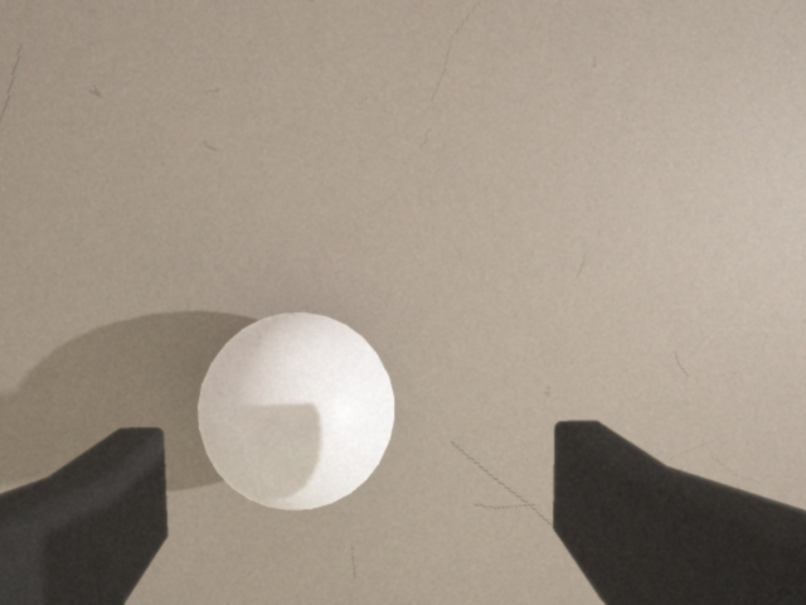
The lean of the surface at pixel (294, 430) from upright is 82°.
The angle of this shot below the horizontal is 79°.
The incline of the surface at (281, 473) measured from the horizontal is 23°.
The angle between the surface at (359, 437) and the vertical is 54°.
